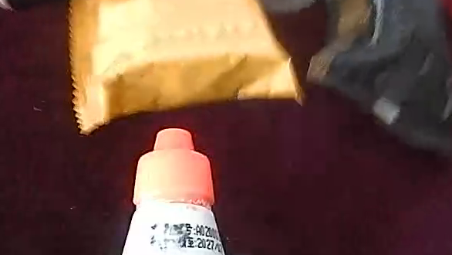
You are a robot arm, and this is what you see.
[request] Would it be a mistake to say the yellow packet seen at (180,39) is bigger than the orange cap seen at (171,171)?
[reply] No
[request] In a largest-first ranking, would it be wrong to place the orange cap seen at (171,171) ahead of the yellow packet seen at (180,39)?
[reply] Yes
